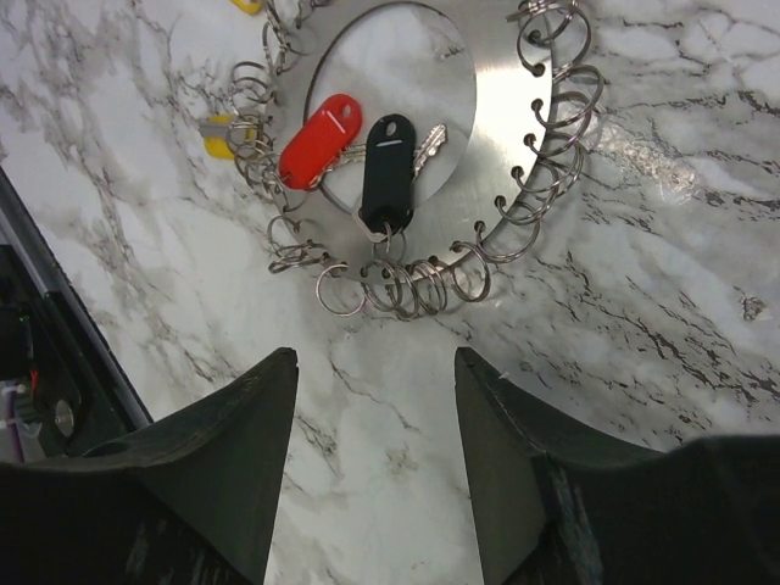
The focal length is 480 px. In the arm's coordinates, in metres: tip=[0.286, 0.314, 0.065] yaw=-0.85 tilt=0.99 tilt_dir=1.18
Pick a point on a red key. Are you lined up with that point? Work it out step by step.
Red key: at (334, 124)
Spot straight below the gripper: (448, 341)
Error right in the picture ~ -0.048 m
Error up in the picture ~ 0.092 m
Picture right, in the arm's axes = (cos(yaw), sin(yaw)) = (cos(-0.85), sin(-0.85)) = (0.660, -0.751)
Picture up, in the arm's axes = (-sin(yaw), cos(yaw)) = (0.751, 0.660)
Move = error right * picture right + error up * picture up = -0.048 * (0.660, -0.751) + 0.092 * (0.751, 0.660) = (0.037, 0.097) m
Target = tip + move = (0.286, 0.314) + (0.037, 0.097) = (0.323, 0.411) m
Distance to move = sqrt(0.037**2 + 0.097**2) = 0.104 m
Lined up (within 0.02 m)? 0.104 >= 0.02, so no
